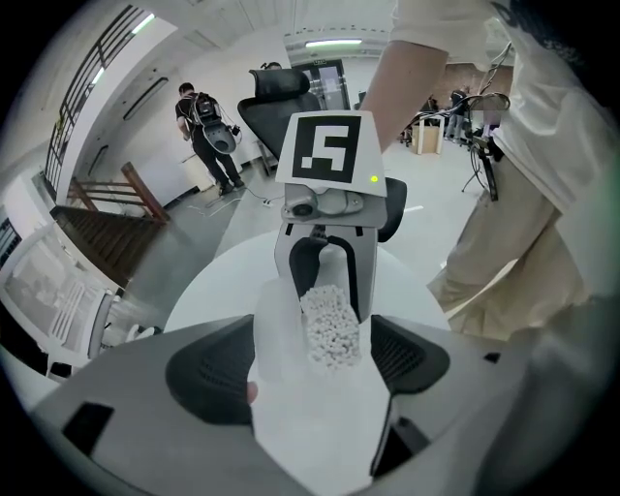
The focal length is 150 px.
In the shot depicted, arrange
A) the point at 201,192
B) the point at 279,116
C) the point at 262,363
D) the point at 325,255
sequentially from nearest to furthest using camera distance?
the point at 262,363
the point at 325,255
the point at 279,116
the point at 201,192

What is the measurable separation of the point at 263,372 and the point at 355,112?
302 millimetres

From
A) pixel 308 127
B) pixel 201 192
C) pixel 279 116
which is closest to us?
pixel 308 127

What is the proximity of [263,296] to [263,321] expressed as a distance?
1.53 inches

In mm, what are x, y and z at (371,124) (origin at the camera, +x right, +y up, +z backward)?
(50, 104, -98)

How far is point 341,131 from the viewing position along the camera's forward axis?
104 millimetres

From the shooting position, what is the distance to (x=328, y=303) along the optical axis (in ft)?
0.41

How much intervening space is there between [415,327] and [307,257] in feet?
0.46

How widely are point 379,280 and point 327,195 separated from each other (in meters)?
0.14

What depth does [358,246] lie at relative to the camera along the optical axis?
139mm

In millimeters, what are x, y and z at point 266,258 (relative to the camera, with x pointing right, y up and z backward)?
(-88, -22, -273)

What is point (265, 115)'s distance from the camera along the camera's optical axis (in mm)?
479

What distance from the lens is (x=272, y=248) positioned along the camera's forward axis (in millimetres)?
285

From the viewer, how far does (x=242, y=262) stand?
279 millimetres

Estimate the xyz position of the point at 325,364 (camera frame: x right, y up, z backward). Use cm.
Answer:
(1.1, -10.4, -10.8)

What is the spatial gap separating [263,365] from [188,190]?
4150 millimetres

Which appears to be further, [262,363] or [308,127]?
[262,363]

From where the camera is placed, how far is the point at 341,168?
0.11 m

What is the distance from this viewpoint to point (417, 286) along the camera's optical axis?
17.6cm

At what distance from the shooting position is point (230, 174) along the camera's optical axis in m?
1.99

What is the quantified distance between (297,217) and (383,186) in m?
0.08

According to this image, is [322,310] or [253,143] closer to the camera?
[322,310]

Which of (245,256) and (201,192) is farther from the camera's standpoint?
(201,192)
